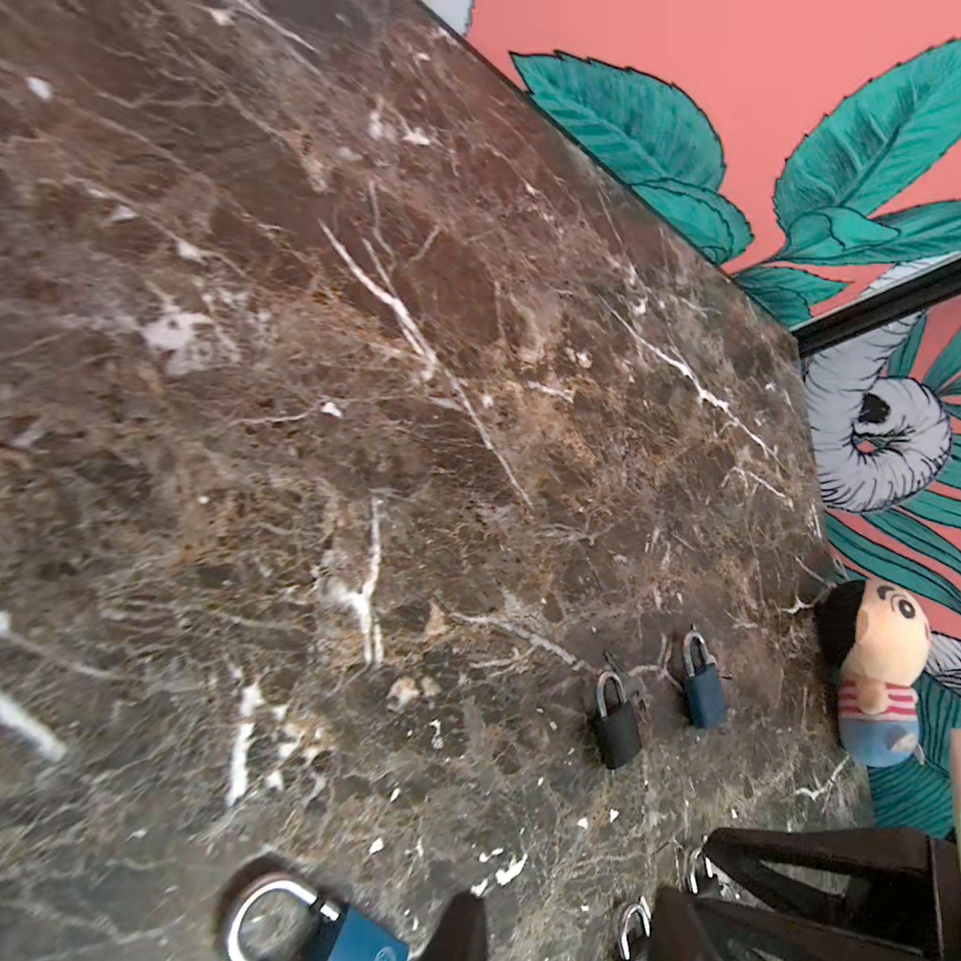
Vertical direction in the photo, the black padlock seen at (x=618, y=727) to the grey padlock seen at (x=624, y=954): down.
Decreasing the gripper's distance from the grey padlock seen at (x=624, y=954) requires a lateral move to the right.
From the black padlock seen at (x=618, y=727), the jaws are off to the left as seen in the photo.
